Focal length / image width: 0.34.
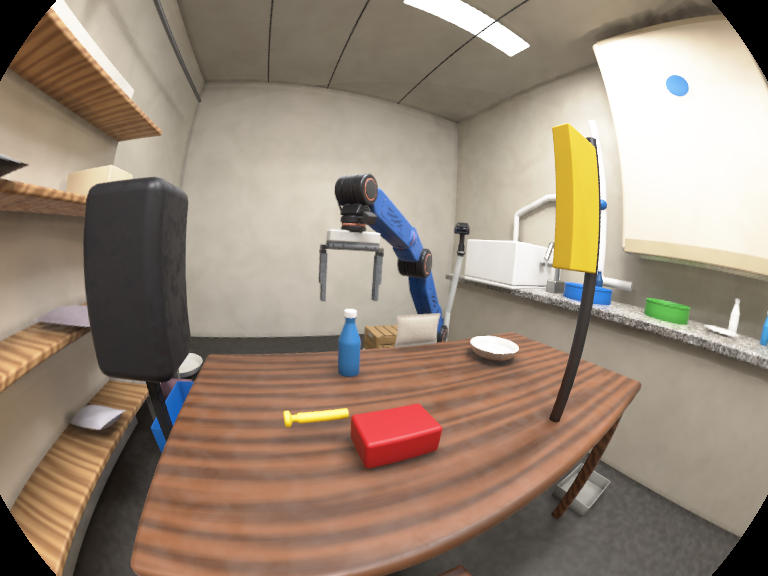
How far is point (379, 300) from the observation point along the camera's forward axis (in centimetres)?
325.0

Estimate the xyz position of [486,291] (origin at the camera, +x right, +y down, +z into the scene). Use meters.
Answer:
(0.833, 0.028, 2.026)

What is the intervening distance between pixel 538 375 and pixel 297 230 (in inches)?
104.48

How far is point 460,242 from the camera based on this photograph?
5.421 feet

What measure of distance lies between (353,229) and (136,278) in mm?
533

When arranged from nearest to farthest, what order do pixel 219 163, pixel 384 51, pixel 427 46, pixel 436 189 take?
pixel 427 46 < pixel 384 51 < pixel 219 163 < pixel 436 189

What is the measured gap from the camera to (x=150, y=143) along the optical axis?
4.224ft

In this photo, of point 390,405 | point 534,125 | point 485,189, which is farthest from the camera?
point 485,189

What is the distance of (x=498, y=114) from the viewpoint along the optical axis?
251.6 cm

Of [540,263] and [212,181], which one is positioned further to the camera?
[212,181]

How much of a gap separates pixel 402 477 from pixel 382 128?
3424 mm

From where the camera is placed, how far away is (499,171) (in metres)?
2.646

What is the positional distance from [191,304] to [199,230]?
824 mm

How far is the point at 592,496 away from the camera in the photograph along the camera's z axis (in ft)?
2.319

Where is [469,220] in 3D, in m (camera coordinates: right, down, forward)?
(1.106, -0.873, 3.203)

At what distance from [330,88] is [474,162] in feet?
6.780

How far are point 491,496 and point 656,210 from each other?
1.781 m

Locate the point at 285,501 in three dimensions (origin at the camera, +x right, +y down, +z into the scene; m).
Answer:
(-0.138, 0.299, 0.264)

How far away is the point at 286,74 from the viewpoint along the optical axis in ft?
7.004

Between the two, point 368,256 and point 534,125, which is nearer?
point 534,125

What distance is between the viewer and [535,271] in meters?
1.748

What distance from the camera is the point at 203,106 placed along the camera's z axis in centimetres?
200.5

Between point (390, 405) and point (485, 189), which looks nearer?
point (390, 405)
